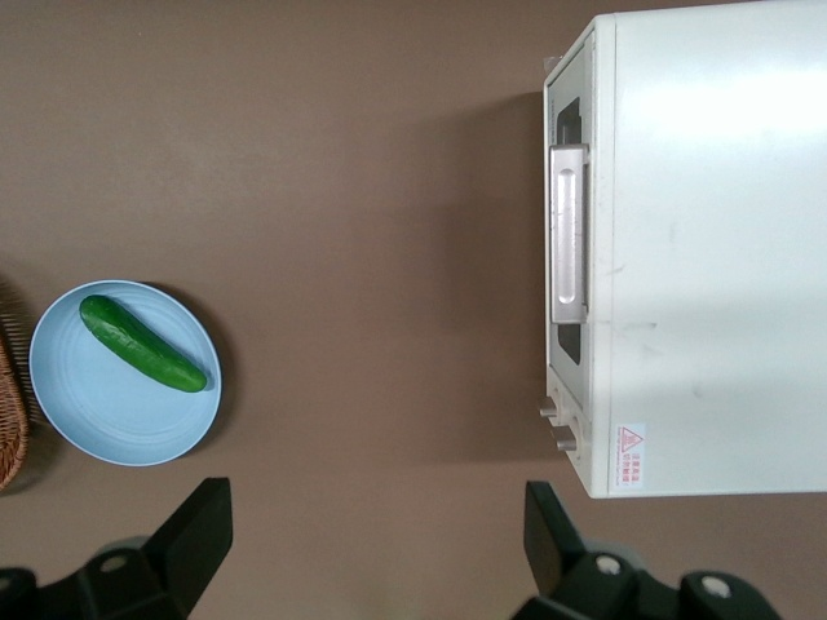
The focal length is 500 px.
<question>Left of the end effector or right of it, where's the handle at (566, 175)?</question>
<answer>right</answer>
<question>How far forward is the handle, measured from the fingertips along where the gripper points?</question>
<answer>~9.2 in</answer>
